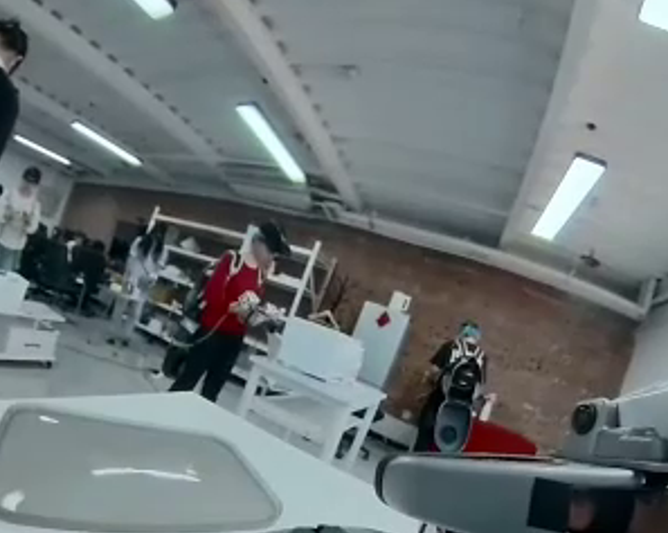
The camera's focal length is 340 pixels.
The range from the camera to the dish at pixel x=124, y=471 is 33.4 cm.
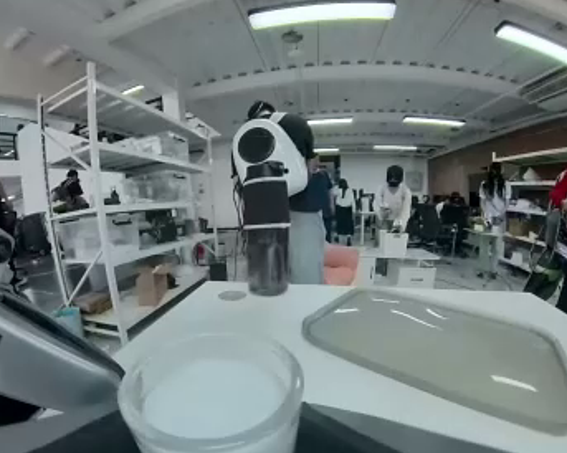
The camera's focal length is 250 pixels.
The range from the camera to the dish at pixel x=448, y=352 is 28.2 cm.
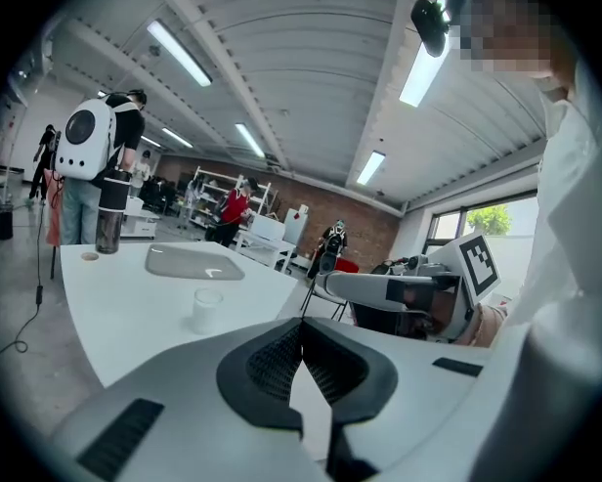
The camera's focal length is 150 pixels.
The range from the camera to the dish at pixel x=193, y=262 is 51.4 cm.
